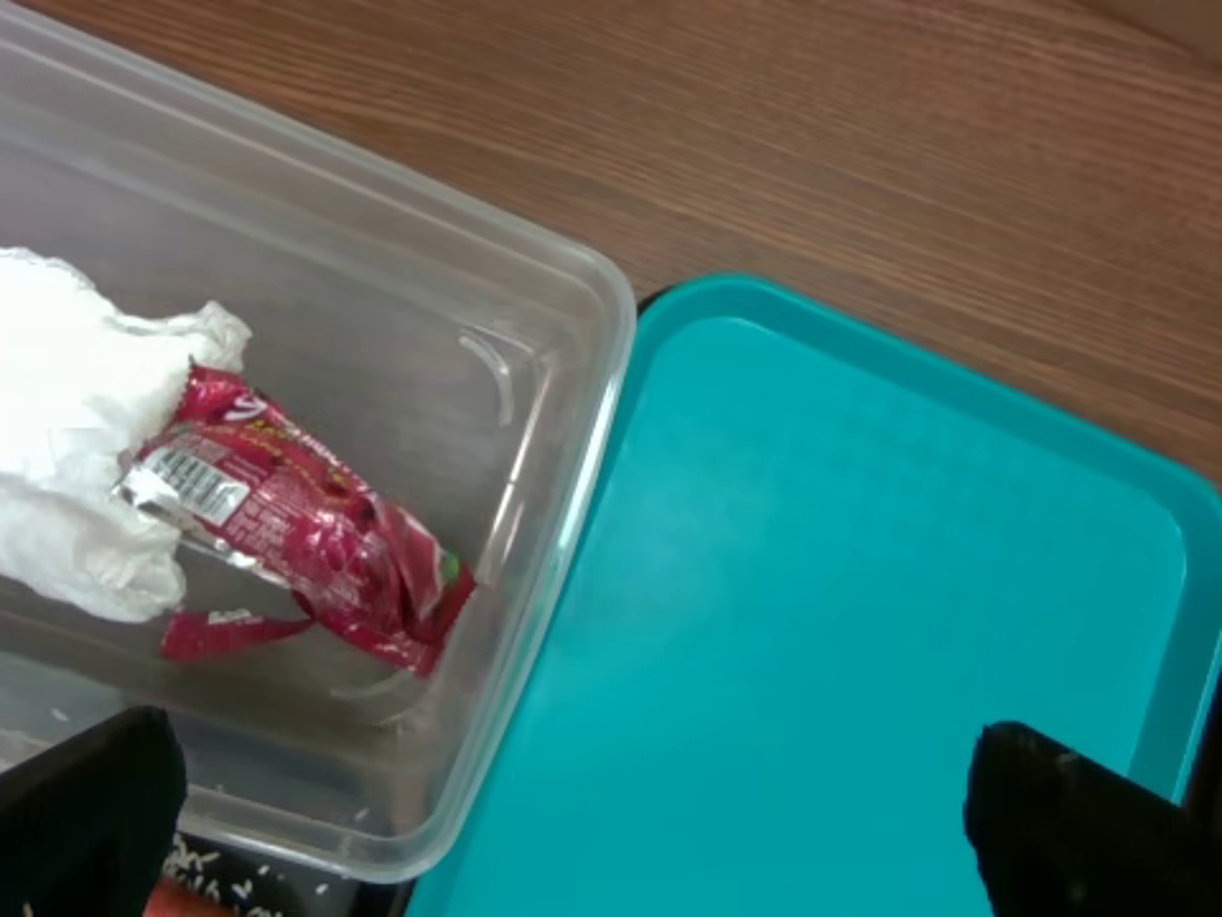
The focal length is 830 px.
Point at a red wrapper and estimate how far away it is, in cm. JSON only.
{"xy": [232, 472], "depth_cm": 25.0}
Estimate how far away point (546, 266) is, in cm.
23.7
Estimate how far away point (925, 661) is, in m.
0.357
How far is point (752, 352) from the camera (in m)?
0.348
